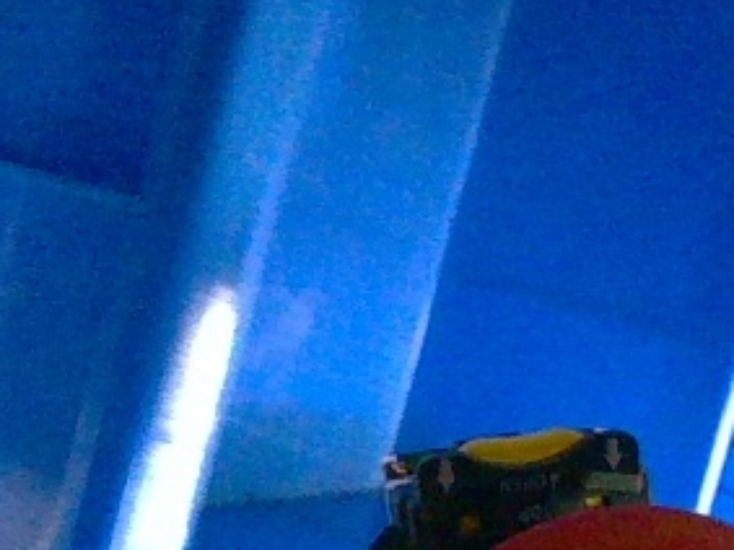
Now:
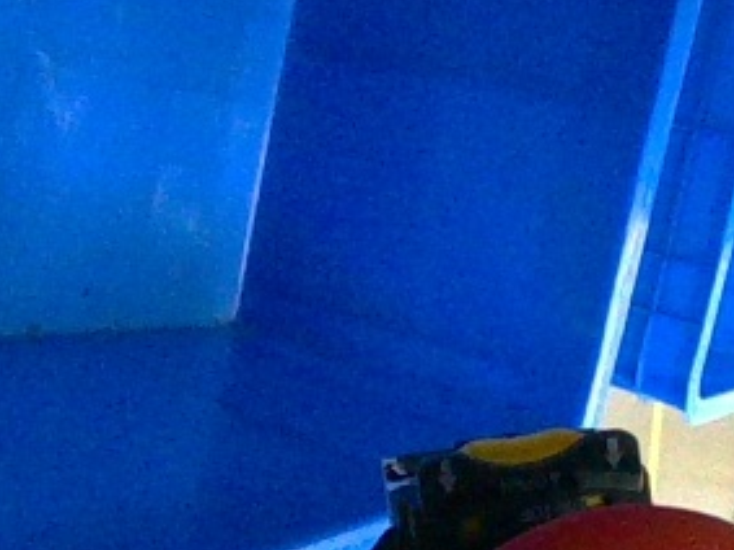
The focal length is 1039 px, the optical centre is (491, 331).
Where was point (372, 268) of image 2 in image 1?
hidden
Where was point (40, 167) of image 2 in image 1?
[272, 372]
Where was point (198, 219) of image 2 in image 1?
[367, 406]
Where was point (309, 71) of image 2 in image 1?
[458, 290]
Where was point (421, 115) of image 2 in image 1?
[550, 333]
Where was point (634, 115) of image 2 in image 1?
[724, 348]
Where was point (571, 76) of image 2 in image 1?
[675, 314]
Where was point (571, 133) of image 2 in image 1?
[674, 358]
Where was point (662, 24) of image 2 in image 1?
out of view
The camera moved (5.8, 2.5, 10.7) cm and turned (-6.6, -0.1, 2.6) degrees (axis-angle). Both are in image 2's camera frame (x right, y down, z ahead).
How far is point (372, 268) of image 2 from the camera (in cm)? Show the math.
Match in image 1: hidden, so can't triangulate
Depth ≈ 42.4 cm
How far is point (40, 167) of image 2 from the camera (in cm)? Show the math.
Match in image 1: (272, 372)
Lens distortion: small
With the camera's turn undone = (272, 372) rotated by (6.6, 0.1, -2.6) degrees = (273, 262)
Shift in x = 273 - 40 = 233 px
Pixels from centre = 273 - 491 = -218 px
Depth = (focal length · move right - pixels from centre · move ahead) / shift = (1039 · 5.8 - (-218) · 10.7) / 233 = (6026.2 - (-2332.6)) / 233 = 8358.8 / 233 = 35.9 cm
